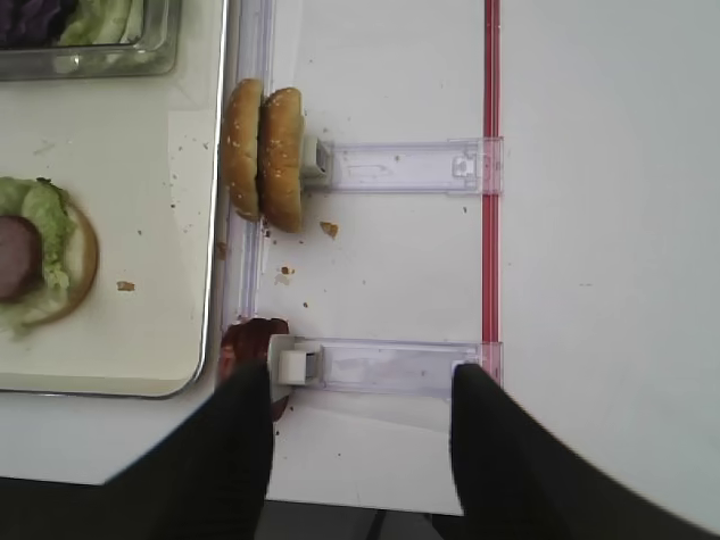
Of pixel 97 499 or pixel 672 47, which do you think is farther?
pixel 672 47

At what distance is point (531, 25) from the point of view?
1.241 ft

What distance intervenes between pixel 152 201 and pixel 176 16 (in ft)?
0.456

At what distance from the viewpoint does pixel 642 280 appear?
0.351 meters

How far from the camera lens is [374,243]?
377 mm

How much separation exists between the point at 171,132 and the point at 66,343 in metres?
0.167

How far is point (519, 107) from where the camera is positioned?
373 mm

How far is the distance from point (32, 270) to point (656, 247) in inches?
15.91

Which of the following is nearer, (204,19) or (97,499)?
(97,499)

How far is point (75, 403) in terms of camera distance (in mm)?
394

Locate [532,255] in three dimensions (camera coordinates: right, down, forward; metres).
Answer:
(0.113, -0.010, 0.362)

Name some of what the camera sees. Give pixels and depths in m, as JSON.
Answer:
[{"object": "patties", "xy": [249, 346], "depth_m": 0.326}]

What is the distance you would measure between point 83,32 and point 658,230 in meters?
0.409

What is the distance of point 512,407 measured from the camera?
3.83 inches

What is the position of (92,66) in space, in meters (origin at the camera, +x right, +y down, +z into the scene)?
(-0.193, -0.147, 0.401)

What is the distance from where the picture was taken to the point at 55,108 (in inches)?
16.49

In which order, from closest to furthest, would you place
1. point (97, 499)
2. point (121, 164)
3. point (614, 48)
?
point (97, 499), point (614, 48), point (121, 164)

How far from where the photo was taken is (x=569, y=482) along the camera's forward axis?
75 millimetres
